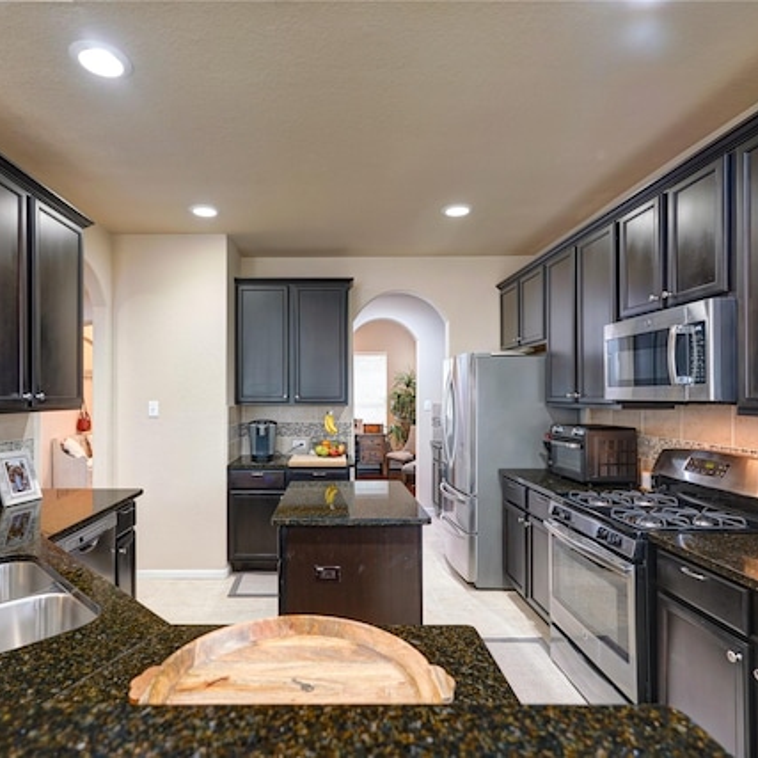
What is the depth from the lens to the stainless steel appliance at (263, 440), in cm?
419.1
